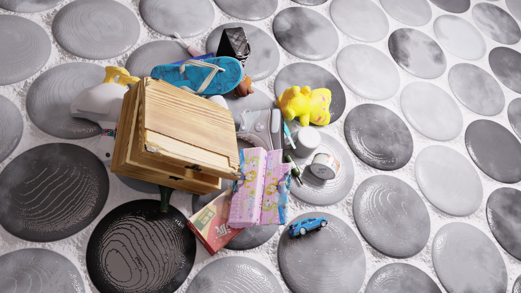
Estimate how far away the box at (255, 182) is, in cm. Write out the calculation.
Edges: (260, 146), (260, 225)
Actual span ≈ 20.9 cm
Apparent span = 225 - 146 = 79 px
Focal length ≈ 370 px
Depth = focal length · actual span / apparent span = 370 · 20.9 / 79 = 97.9 cm
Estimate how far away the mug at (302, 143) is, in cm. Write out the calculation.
Edges: (315, 128), (293, 153)
Actual span ≈ 10.5 cm
Apparent span = √((315 - 293)² + (153 - 128)²) = 33 px
Depth = focal length · actual span / apparent span = 370 · 10.5 / 33 = 117.7 cm
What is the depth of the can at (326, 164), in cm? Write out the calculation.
Edges: (312, 160), (337, 172)
Actual span ≈ 8.6 cm
Apparent span = √((337 - 312)² + (172 - 160)²) = 28 px
Depth = focal length · actual span / apparent span = 370 · 8.6 / 28 = 113.6 cm
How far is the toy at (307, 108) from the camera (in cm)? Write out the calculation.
Edges: (276, 103), (330, 102)
Actual span ≈ 17.9 cm
Apparent span = √((330 - 276)² + (103 - 102)²) = 54 px
Depth = focal length · actual span / apparent span = 370 · 17.9 / 54 = 122.6 cm
